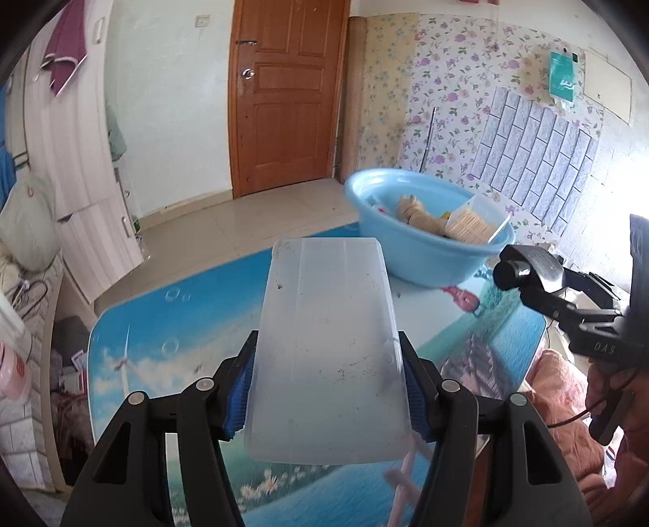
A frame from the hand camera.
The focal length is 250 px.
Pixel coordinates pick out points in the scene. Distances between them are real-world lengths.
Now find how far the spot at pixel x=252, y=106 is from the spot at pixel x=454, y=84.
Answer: roughly 49.7 inches
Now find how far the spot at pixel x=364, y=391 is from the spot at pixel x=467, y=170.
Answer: roughly 60.4 inches
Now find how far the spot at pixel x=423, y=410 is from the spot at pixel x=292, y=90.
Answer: roughly 73.2 inches
